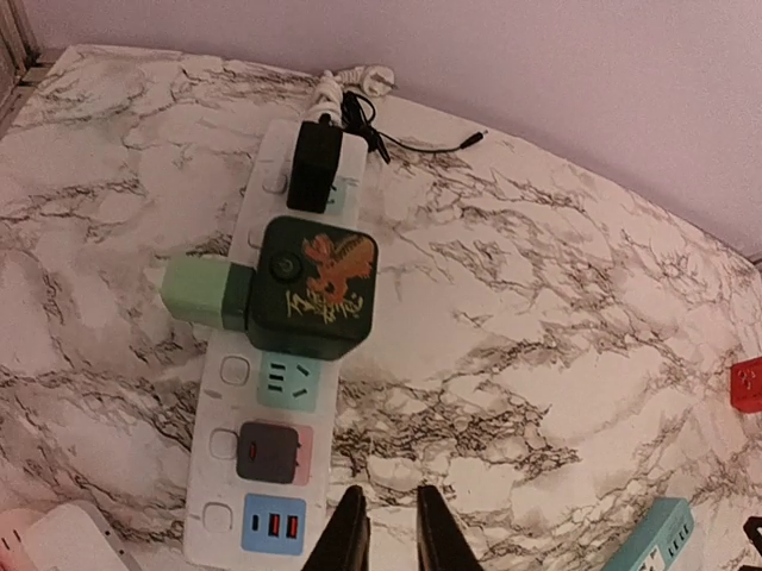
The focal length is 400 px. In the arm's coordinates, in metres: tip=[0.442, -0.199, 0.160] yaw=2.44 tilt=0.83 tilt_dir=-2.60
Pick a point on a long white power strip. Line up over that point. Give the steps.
Long white power strip: pixel (255, 508)
Spot straight below the gripper: (318, 463)
Error right in the image ~ -0.036 m
Error up in the image ~ -0.026 m
Image right, in the arm's axes = (cos(yaw), sin(yaw)) = (cos(2.44), sin(2.44)) = (-0.764, 0.645)
Image up, in the arm's axes = (-sin(yaw), cos(yaw)) = (-0.645, -0.764)
Move = error right * image right + error up * image up = -0.036 * (-0.764, 0.645) + (-0.026) * (-0.645, -0.764) = (0.044, -0.003) m
Target = tip + move = (0.442, -0.199) + (0.044, -0.003) = (0.486, -0.202) m
Length of the move = sqrt(0.044**2 + (-0.003)**2) = 0.044 m
Lined up to begin with (within 0.02 m)? 0.044 >= 0.02, so no
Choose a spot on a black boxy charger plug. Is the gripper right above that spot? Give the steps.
Black boxy charger plug: pixel (318, 143)
Spot straight below the gripper: (318, 463)
Error right in the image ~ -0.015 m
Error up in the image ~ 0.176 m
Image right, in the arm's axes = (cos(yaw), sin(yaw)) = (cos(2.44), sin(2.44)) = (-0.764, 0.645)
Image up, in the arm's axes = (-sin(yaw), cos(yaw)) = (-0.645, -0.764)
Move = error right * image right + error up * image up = -0.015 * (-0.764, 0.645) + 0.176 * (-0.645, -0.764) = (-0.102, -0.144) m
Target = tip + move = (0.442, -0.199) + (-0.102, -0.144) = (0.340, -0.343) m
Length of the move = sqrt((-0.102)**2 + (-0.144)**2) = 0.176 m
Lined up (within 0.02 m)? 0.176 >= 0.02, so no
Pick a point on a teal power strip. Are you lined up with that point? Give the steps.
Teal power strip: pixel (660, 535)
Spot straight below the gripper: (318, 463)
Error right in the image ~ 0.297 m
Error up in the image ~ -0.104 m
Image right, in the arm's axes = (cos(yaw), sin(yaw)) = (cos(2.44), sin(2.44)) = (-0.764, 0.645)
Image up, in the arm's axes = (-sin(yaw), cos(yaw)) = (-0.645, -0.764)
Move = error right * image right + error up * image up = 0.297 * (-0.764, 0.645) + (-0.104) * (-0.645, -0.764) = (-0.160, 0.271) m
Target = tip + move = (0.442, -0.199) + (-0.160, 0.271) = (0.282, 0.072) m
Length of the move = sqrt((-0.160)**2 + 0.271**2) = 0.315 m
Lined up (within 0.02 m)? 0.315 >= 0.02, so no
